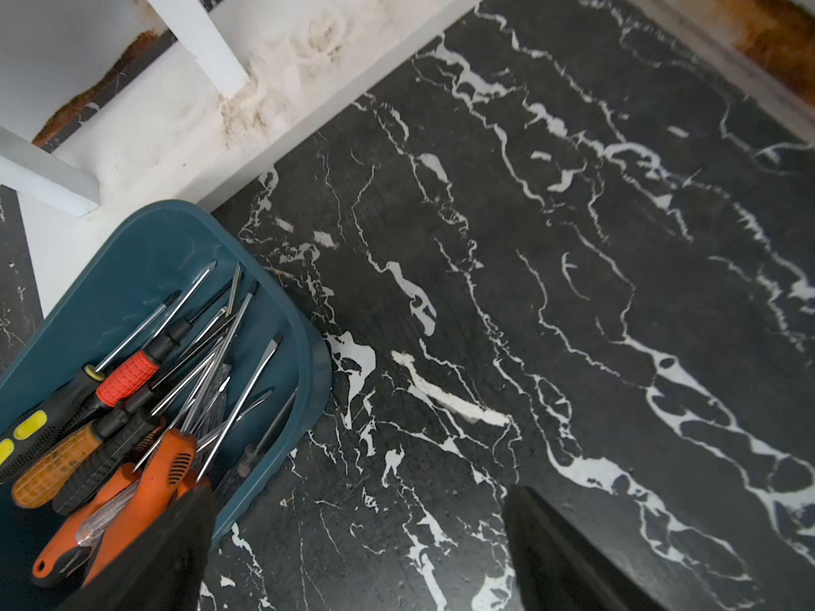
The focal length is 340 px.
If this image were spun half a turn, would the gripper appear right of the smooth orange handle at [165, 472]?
No.

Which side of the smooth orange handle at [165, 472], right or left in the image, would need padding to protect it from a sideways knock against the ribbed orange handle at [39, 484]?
Left.

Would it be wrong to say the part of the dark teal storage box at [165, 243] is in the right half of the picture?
Yes.

